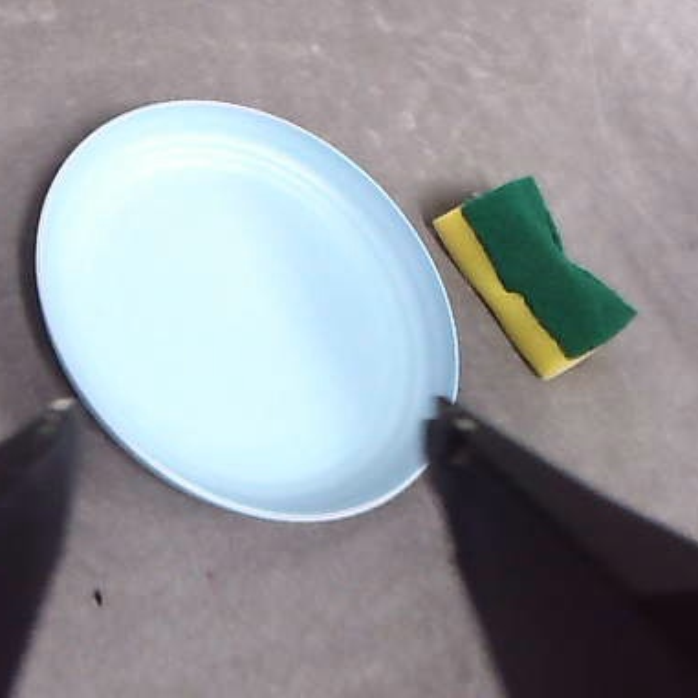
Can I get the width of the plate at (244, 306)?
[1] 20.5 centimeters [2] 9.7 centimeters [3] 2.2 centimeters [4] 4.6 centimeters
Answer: 1
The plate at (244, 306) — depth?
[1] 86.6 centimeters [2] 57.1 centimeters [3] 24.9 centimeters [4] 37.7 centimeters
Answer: 4
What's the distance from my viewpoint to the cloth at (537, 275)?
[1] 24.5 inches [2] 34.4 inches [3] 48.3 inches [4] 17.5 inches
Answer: 4
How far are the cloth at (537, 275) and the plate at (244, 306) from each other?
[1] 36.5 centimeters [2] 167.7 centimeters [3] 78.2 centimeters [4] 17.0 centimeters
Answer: 4
